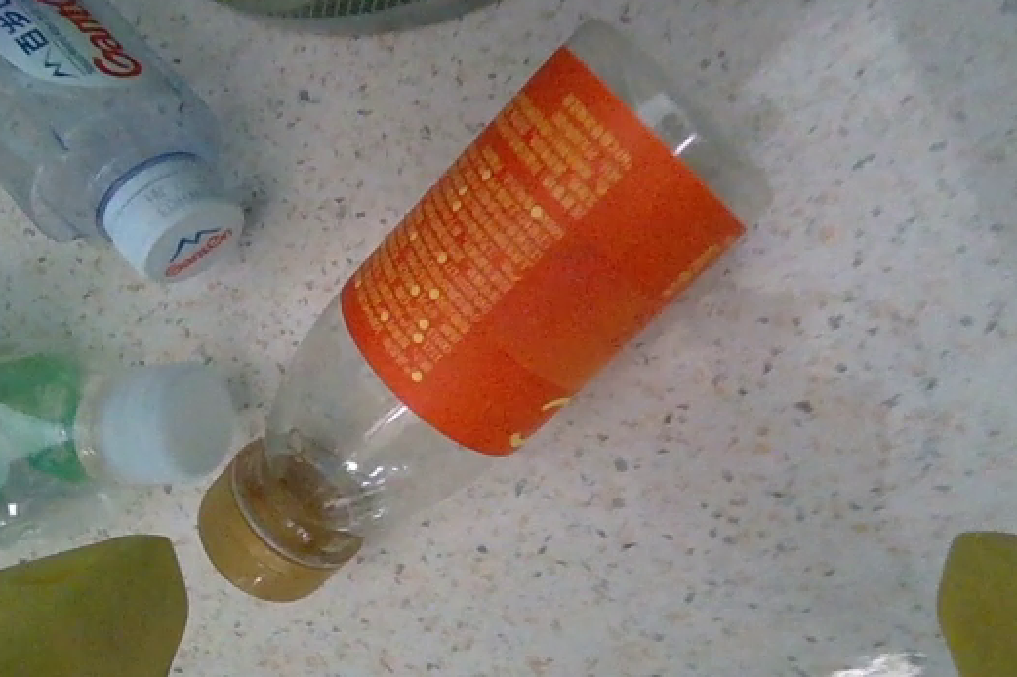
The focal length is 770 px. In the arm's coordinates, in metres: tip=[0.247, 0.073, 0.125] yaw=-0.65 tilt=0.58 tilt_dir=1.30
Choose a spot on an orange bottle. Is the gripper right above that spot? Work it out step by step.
Orange bottle: pixel (526, 274)
Spot straight below the gripper: (657, 450)
Gap right in the image ~ -0.018 m
Gap up in the image ~ 0.042 m
Image right, in the arm's axes = (cos(yaw), sin(yaw)) = (cos(-0.65), sin(-0.65)) = (0.796, -0.605)
Image up, in the arm's axes = (-sin(yaw), cos(yaw)) = (0.605, 0.796)
Move = gap right * image right + gap up * image up = -0.018 * (0.796, -0.605) + 0.042 * (0.605, 0.796) = (0.011, 0.044) m
Goal = tip + move = (0.247, 0.073) + (0.011, 0.044) = (0.258, 0.117) m
Distance to move = sqrt(0.011**2 + 0.044**2) = 0.045 m
Lined up (within 0.02 m)? 0.045 >= 0.02, so no
